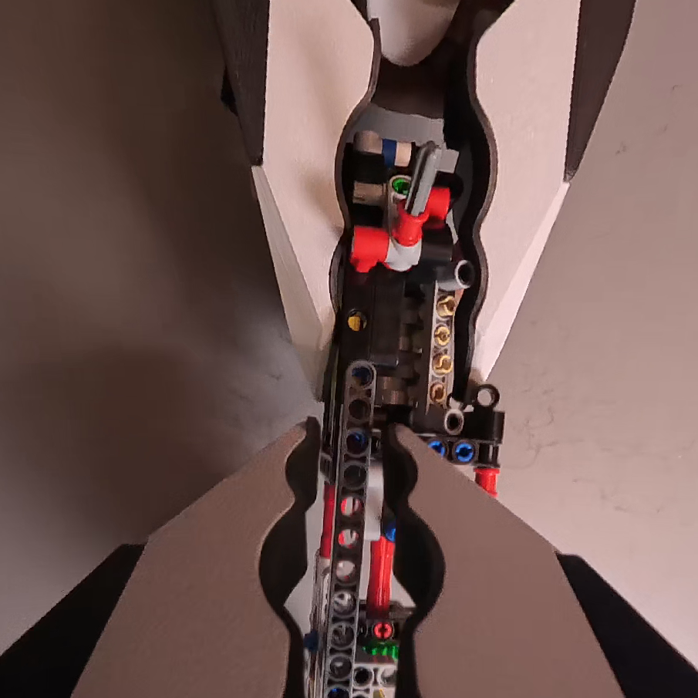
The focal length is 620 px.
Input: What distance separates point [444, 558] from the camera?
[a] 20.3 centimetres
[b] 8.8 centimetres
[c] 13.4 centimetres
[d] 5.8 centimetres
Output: [b]
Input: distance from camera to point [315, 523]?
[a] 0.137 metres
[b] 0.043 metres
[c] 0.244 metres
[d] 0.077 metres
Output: [c]
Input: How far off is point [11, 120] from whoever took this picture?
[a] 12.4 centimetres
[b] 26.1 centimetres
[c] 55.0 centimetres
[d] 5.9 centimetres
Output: [b]
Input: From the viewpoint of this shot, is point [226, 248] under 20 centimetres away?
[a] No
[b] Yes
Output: [a]
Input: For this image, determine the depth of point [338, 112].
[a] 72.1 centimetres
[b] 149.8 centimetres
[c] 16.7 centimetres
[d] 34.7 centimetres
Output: [c]
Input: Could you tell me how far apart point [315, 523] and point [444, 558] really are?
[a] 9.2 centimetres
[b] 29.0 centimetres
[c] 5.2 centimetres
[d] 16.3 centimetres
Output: [d]
